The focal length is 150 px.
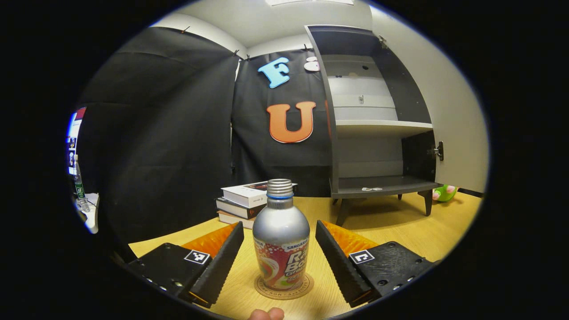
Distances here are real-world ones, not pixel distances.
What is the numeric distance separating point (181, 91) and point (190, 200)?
0.724 m

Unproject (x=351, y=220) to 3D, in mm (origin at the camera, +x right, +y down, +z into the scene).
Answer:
(220, 218, 385)

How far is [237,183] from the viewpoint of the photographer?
89.2 centimetres

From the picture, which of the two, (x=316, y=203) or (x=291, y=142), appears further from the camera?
(x=291, y=142)

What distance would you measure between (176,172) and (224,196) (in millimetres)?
383

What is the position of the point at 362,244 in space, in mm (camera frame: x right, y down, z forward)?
(65, 77, 84)

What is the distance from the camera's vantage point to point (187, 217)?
0.615 meters

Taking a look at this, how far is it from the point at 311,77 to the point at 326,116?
0.376m

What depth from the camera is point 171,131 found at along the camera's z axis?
573 mm

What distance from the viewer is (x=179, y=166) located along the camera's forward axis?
24.02 inches

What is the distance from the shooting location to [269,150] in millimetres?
821

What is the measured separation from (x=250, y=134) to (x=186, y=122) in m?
0.404

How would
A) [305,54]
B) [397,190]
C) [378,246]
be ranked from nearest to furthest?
[378,246]
[397,190]
[305,54]

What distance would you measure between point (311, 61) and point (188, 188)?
127.3 cm

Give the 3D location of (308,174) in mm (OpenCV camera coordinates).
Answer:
(134, 84, 747)

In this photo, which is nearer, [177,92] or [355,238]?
[355,238]

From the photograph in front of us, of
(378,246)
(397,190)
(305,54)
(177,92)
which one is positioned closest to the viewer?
(378,246)

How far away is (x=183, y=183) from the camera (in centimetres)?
62.4

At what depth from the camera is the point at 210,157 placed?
752 mm

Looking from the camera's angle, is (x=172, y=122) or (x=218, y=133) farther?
(x=218, y=133)

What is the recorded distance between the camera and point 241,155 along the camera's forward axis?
2.857 ft

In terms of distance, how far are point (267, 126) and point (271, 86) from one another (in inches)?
13.82

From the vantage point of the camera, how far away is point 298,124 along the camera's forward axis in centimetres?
77.9
